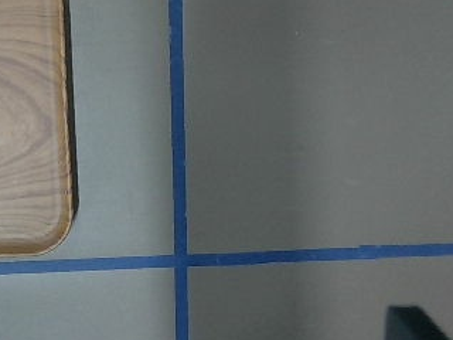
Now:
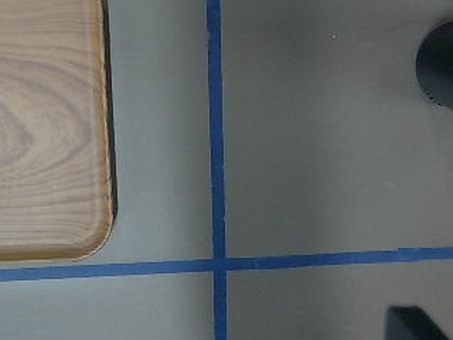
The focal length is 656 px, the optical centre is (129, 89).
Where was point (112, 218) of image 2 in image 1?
[72, 214]
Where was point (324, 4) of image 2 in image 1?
[287, 0]
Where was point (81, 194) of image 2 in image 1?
[41, 189]
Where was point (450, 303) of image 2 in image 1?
[412, 302]
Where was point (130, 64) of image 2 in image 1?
[92, 58]
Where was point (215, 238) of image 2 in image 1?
[177, 234]
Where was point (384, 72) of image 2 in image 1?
[346, 69]
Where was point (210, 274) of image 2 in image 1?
[171, 270]
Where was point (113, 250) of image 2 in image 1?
[73, 245]
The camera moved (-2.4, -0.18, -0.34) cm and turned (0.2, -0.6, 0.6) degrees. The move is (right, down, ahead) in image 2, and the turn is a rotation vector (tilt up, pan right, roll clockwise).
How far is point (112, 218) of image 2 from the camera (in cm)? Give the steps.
In image 1: (72, 214)
Lens distortion: small
Corrected for the turn = (72, 214) rotated by (-0.2, 0.6, -0.6) degrees = (80, 217)
Parallax in x = 80 - 112 = -32 px
Pixels from centre = 80 - 129 = -49 px
Depth = (focal length * move right - pixels from centre * move ahead) / parallax = (656 * (-2.4) - (-49) * (-0.34)) / (-32) = (-1574.4 - 16.66) / (-32) = -1591.06 / (-32) = 49.7 cm
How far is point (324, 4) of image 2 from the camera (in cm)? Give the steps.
In image 1: (287, 0)
Lens distortion: small
Corrected for the turn = (287, 0) rotated by (-0.2, 0.6, -0.6) degrees = (293, 0)
Parallax in x = 293 - 324 = -31 px
Pixels from centre = 293 - 129 = 164 px
Depth = (focal length * move right - pixels from centre * move ahead) / parallax = (656 * (-2.4) - 164 * (-0.34)) / (-31) = (-1574.4 - (-55.76)) / (-31) = -1518.64 / (-31) = 49.0 cm
